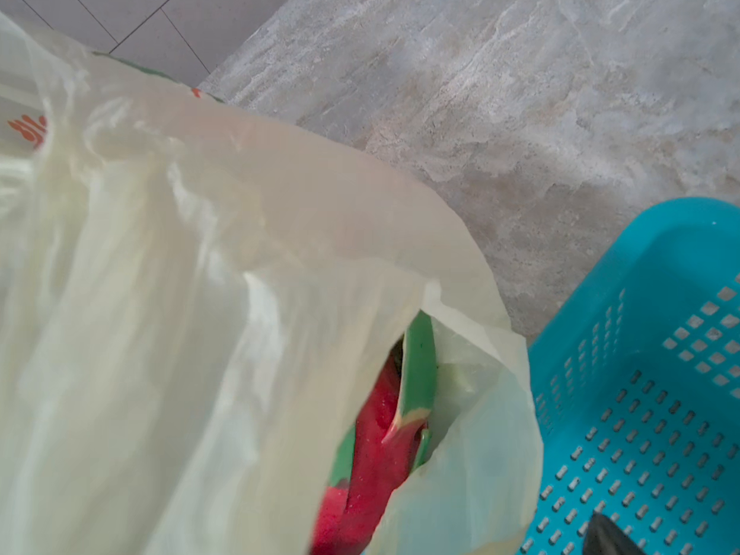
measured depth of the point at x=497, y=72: 14.2 inches.
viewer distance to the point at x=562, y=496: 9.0 inches.
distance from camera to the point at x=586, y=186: 11.5 inches.
